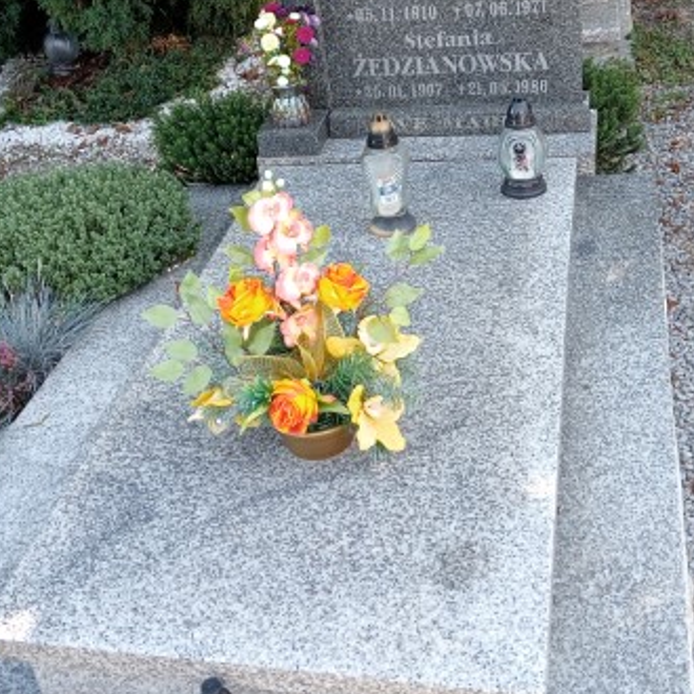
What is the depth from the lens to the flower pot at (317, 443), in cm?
193.2
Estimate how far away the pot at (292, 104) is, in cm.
278.0
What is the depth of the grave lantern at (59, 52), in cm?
426.1
